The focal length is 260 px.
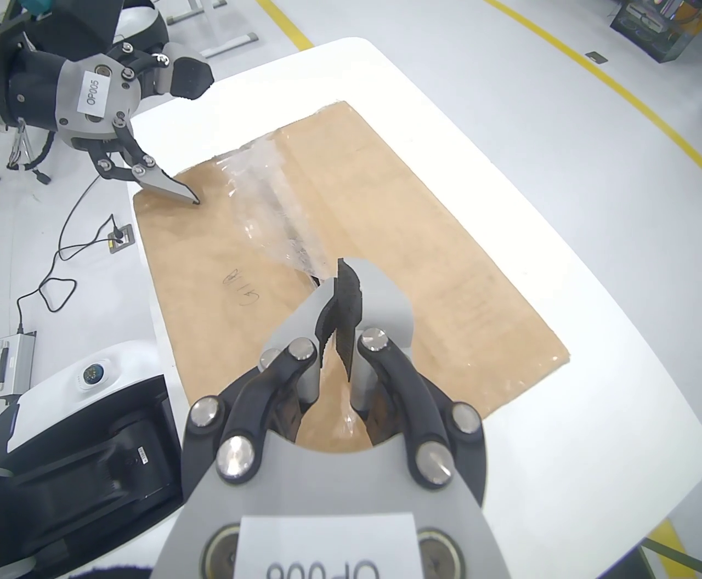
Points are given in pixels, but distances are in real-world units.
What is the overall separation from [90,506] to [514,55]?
2.664 m

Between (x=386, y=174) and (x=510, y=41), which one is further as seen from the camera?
(x=510, y=41)

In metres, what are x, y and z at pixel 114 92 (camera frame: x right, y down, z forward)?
(-0.183, -0.160, 0.202)

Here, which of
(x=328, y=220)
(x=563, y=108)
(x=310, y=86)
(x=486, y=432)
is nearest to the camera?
(x=328, y=220)

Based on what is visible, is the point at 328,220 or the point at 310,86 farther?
the point at 310,86

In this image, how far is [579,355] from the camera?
1.034 feet

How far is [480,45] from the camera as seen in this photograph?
1.482 metres

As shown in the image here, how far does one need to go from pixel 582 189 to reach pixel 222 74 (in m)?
2.035

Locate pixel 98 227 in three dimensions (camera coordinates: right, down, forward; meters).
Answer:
(-1.110, -0.269, 1.189)

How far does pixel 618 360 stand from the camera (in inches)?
12.12

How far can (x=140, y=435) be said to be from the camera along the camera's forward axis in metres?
0.651

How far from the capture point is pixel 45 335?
1026 mm

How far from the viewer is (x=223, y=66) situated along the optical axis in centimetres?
155.9

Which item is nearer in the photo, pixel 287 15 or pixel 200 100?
pixel 200 100

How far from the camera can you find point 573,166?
3.750 ft

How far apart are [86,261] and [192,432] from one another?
4.981ft

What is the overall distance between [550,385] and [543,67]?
2.025 metres

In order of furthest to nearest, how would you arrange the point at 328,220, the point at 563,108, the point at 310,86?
the point at 563,108 → the point at 310,86 → the point at 328,220

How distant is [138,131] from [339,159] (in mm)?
535

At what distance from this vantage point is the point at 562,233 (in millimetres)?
1038

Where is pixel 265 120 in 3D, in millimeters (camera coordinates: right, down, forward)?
(-141, -320, 503)

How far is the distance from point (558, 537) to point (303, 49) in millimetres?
2225

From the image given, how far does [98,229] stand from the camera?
3.887ft
